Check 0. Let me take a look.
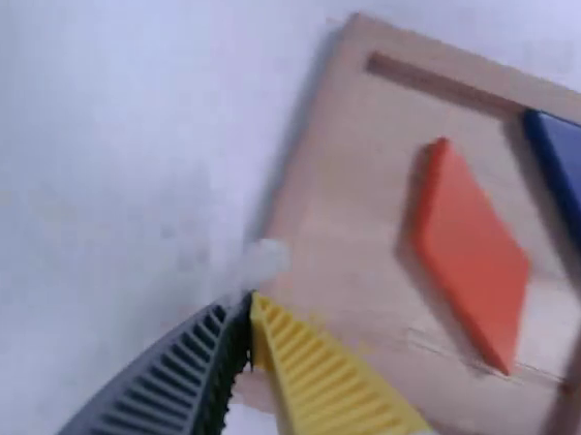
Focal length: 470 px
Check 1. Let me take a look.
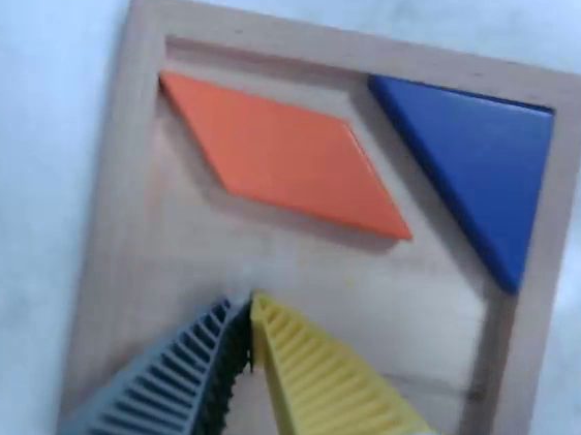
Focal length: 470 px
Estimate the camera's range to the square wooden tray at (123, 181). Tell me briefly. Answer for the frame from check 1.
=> Roughly 123 millimetres from the viewpoint.
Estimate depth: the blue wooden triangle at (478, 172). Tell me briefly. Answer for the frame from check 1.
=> Around 125 millimetres.
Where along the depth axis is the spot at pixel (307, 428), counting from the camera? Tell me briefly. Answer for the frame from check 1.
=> Estimated at 83 millimetres.
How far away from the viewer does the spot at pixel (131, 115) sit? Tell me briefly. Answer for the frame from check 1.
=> It's roughly 123 millimetres from the lens.
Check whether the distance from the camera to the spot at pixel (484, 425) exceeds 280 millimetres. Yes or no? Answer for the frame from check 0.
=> no
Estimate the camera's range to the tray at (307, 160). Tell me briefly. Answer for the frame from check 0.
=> I'd estimate 148 millimetres.
